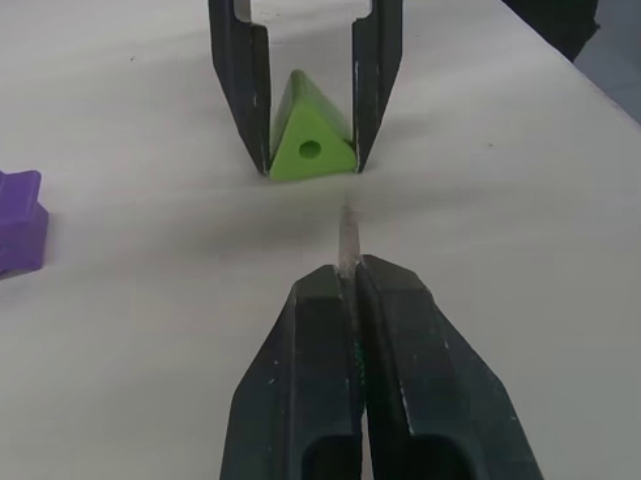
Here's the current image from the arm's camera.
Estimate the distance from the camera to the light green wedge near [311, 144].
Answer:
18.5 cm
Find the distance between the point at [223, 47] and the camera.
Answer:
16.6 cm
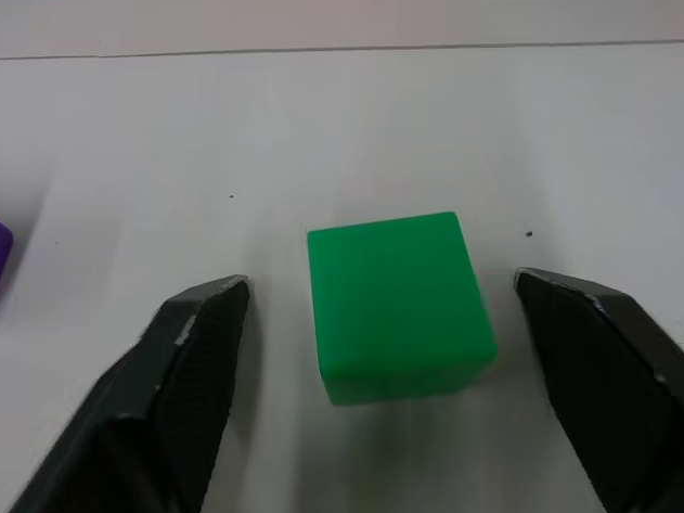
Estimate the distance from the camera to the dark green cube near [396, 306].
Answer:
7.4 cm
Find the distance between the point at [413, 337] and the camera.
Answer:
7.1 cm
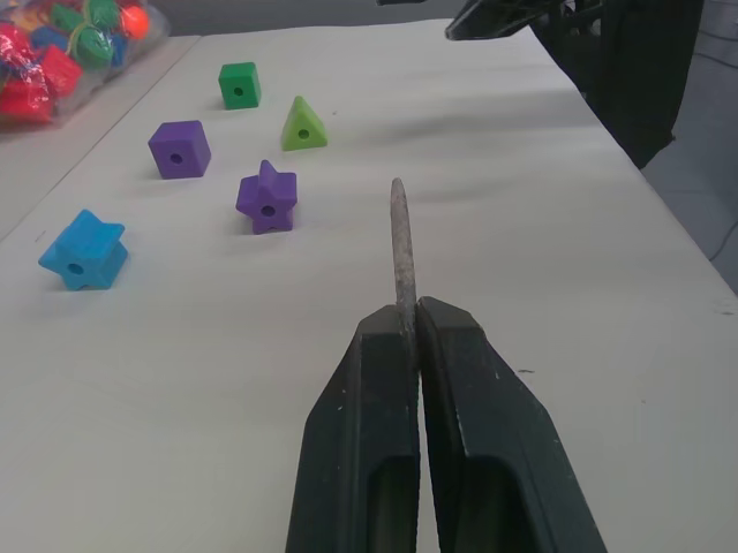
Estimate the distance from the camera to the blocks near [266, 197].
Answer:
24.5 cm
Find the distance between the point at [468, 320] and the camera.
Answer:
8.2 cm
